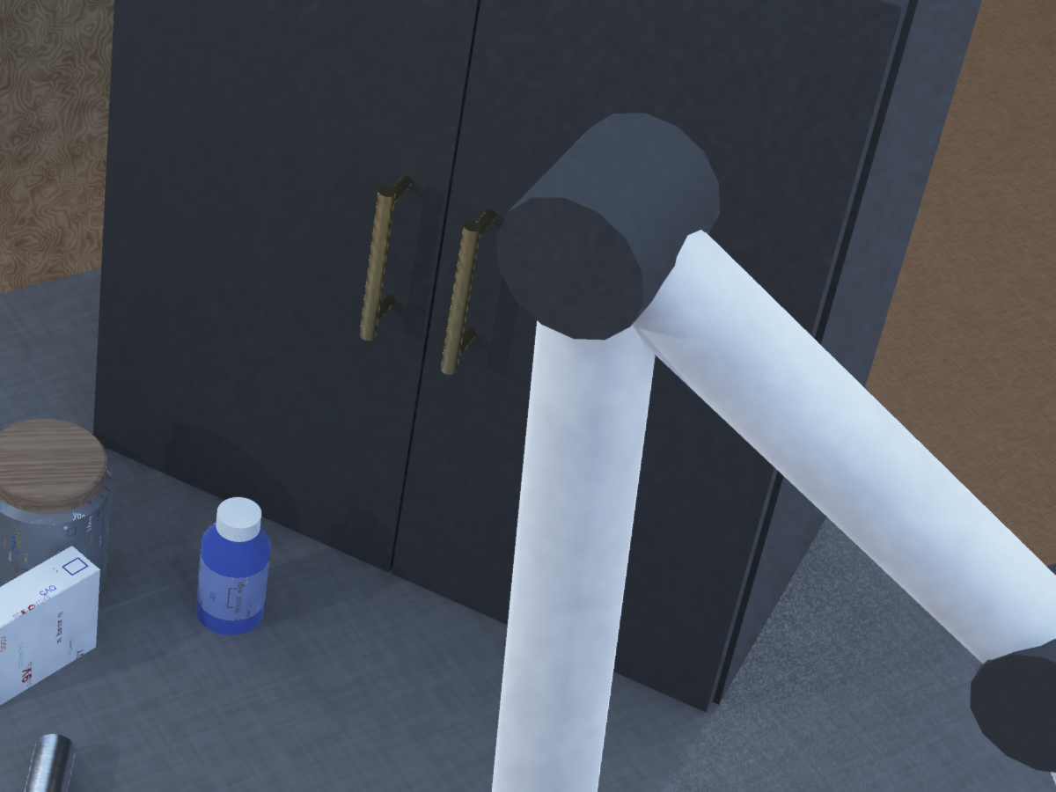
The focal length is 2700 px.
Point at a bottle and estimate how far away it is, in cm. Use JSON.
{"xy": [233, 569], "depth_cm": 183.3}
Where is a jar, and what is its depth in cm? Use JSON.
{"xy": [52, 495], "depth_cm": 178.6}
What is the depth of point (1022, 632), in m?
1.196
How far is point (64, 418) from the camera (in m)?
2.015
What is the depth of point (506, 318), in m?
1.752
